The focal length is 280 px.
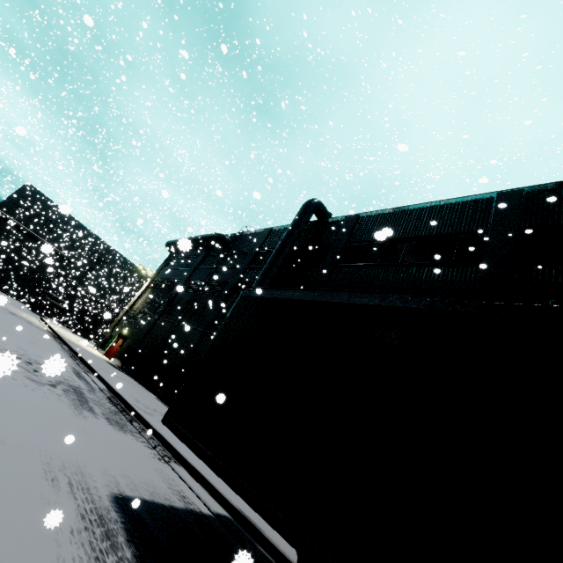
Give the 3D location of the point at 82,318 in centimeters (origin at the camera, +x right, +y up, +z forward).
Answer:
(-2718, -498, 3841)

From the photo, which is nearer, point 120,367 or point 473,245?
point 473,245

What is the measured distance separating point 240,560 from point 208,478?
5.17m

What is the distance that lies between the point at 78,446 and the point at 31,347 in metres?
10.0

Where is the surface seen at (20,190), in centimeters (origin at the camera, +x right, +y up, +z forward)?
(-3999, 1396, 4316)

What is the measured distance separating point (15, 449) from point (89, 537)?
1999 millimetres

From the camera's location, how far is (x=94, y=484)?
4359 millimetres

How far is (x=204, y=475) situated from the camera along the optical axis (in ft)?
22.6

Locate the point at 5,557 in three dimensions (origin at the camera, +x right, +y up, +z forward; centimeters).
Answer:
(-238, -238, 243)

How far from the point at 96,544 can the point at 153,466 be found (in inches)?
147

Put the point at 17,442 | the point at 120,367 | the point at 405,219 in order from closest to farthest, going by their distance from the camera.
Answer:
1. the point at 17,442
2. the point at 405,219
3. the point at 120,367

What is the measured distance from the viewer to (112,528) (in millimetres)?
3570

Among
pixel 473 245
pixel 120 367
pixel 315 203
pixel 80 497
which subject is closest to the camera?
pixel 80 497

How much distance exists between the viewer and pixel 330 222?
19609 millimetres

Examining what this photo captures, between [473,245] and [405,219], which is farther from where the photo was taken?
[405,219]

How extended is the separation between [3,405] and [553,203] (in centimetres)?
1819

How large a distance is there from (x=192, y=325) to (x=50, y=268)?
11.8 m

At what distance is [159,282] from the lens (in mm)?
30797

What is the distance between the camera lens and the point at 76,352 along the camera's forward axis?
17.5 m

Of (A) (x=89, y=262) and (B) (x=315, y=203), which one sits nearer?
(B) (x=315, y=203)

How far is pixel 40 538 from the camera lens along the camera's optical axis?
2822 millimetres

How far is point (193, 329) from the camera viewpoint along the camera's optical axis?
20.7 meters

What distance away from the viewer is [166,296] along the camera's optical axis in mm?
27406
